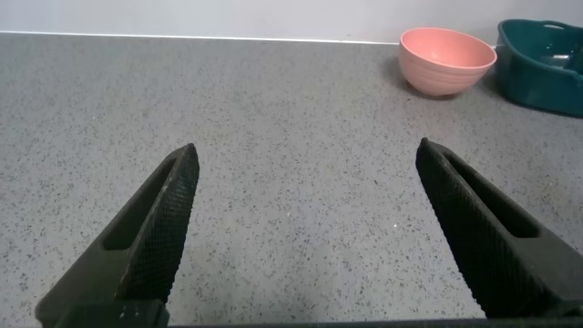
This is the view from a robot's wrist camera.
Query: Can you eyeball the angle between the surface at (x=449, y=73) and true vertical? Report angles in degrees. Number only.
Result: 19
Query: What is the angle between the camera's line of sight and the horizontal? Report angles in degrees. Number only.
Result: 46
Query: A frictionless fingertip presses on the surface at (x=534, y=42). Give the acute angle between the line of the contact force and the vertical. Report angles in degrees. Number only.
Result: 67
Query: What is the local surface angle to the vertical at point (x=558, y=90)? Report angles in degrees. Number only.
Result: 22
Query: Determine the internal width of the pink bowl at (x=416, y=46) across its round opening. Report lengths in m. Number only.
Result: 0.135
